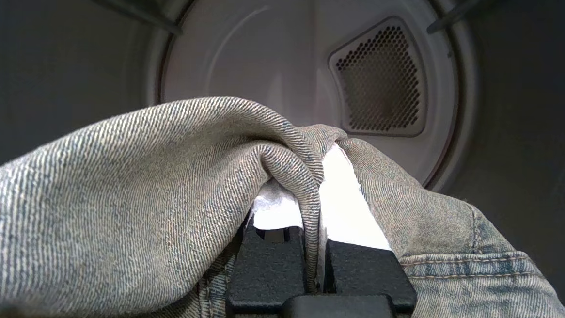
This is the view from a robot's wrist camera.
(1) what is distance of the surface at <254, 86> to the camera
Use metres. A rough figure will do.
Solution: 0.66
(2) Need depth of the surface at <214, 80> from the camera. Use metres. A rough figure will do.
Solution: 0.64
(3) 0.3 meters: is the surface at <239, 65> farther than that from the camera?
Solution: Yes.
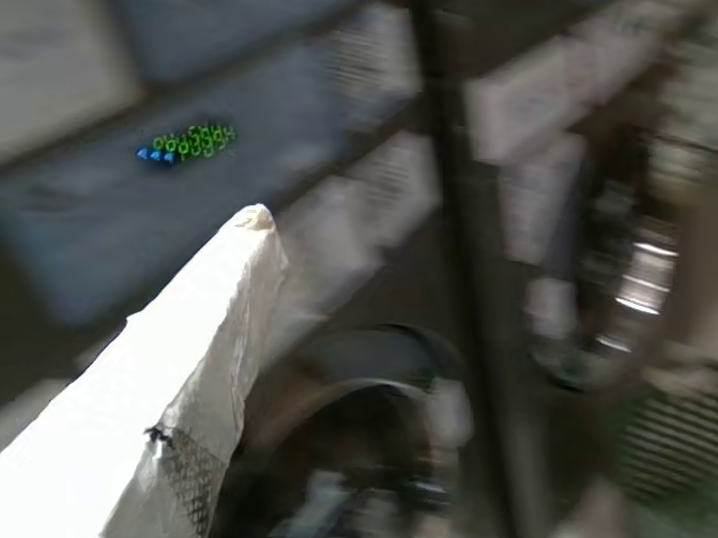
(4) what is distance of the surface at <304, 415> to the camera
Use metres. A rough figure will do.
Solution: 0.70
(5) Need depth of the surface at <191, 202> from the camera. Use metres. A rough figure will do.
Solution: 0.54
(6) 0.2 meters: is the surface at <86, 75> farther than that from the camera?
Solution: Yes.
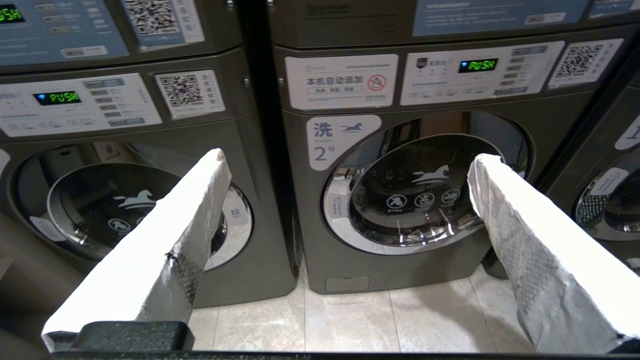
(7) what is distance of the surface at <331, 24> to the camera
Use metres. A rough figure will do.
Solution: 0.51
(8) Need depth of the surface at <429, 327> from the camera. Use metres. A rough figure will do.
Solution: 1.20
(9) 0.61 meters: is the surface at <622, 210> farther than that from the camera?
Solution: Yes.
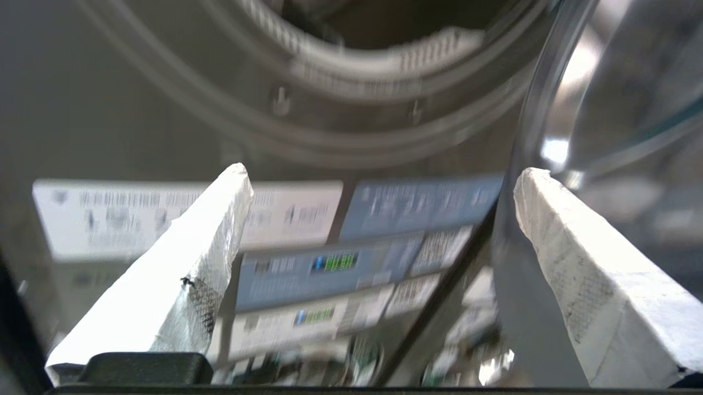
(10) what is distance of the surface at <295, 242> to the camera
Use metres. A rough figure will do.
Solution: 0.47
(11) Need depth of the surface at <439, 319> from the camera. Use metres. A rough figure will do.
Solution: 0.86
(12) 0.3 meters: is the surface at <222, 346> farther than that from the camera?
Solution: Yes.
